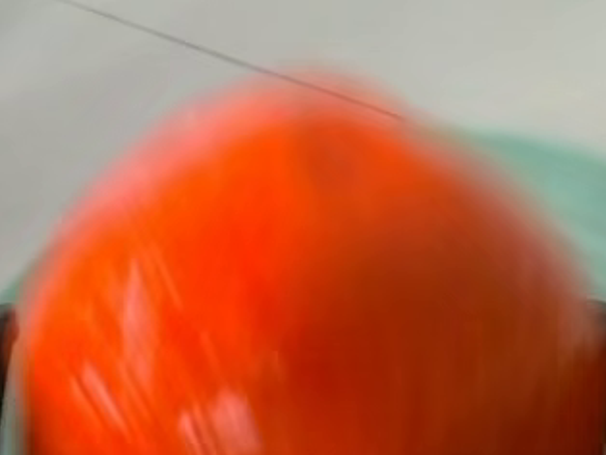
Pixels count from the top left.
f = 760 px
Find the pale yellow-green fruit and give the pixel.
I don't see a pale yellow-green fruit.
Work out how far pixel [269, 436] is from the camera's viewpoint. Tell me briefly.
6.3 cm or so.
